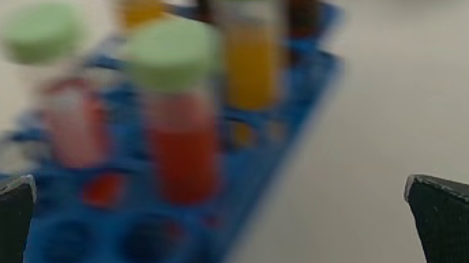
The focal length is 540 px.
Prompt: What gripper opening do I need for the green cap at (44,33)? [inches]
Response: roughly 1.0 in

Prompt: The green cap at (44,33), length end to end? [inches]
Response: roughly 1.4 in

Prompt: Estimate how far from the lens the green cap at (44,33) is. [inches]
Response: roughly 8.8 in

